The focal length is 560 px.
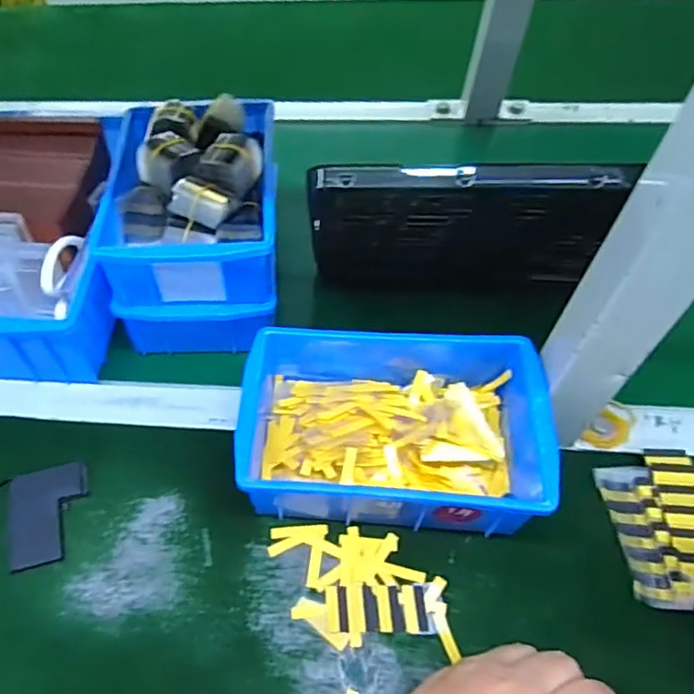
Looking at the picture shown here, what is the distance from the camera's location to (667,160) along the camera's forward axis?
30.1cm

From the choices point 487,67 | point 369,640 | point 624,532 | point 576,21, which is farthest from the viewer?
point 576,21

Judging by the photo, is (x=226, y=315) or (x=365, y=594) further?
(x=226, y=315)

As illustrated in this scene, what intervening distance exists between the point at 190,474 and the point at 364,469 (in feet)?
0.428

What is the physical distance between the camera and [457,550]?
0.390 meters

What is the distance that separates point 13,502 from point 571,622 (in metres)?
0.396

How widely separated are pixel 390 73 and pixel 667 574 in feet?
4.078

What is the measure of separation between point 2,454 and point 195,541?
177 mm

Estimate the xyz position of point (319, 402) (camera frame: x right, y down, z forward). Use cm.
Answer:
(-2.4, 4.4, 43.0)

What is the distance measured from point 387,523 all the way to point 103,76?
0.992 meters

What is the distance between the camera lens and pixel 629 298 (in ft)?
1.096

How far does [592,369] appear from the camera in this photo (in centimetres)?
38.1

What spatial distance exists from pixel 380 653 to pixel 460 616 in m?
0.059

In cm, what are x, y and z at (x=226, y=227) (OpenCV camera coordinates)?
(-9.4, -8.8, 43.0)

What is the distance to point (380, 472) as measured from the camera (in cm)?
40.0

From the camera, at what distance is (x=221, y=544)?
377 mm

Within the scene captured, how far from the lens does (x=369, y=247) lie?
1.594ft

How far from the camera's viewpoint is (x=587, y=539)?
0.403 m

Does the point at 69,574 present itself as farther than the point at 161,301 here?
No

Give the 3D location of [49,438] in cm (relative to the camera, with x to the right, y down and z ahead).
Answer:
(-23.9, 7.3, 41.5)

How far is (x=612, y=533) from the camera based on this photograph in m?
0.410

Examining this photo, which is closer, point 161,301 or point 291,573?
point 291,573

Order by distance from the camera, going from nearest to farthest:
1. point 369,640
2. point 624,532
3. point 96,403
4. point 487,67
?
point 369,640 < point 624,532 < point 96,403 < point 487,67
